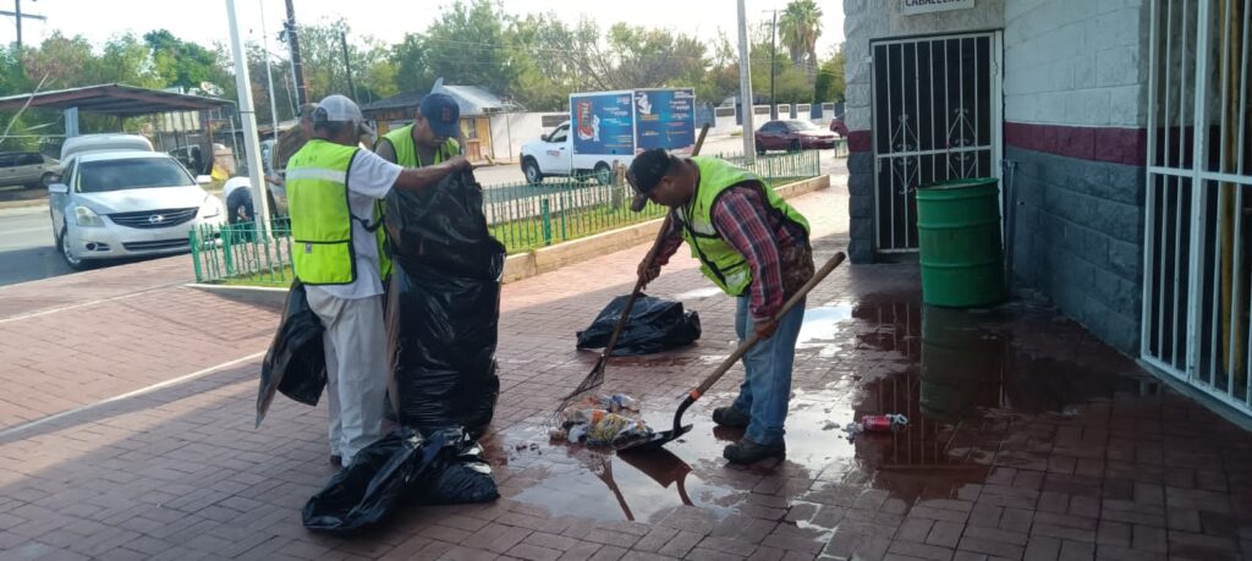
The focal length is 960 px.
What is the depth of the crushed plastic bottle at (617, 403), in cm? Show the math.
Edges: (600, 401), (639, 403)
Real size ≈ 22.4 cm
Size in pixels = √((639 - 600)² + (403 - 401)²) = 39 px
Depth = focal length · real size / size in pixels = 960 · 22.4 / 39 = 551.4 cm
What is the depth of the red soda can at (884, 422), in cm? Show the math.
Edges: (860, 423), (908, 421)
Real size ≈ 24.0 cm
Size in pixels = √((908 - 860)² + (423 - 421)²) = 48 px
Depth = focal length · real size / size in pixels = 960 · 24.0 / 48 = 480.0 cm
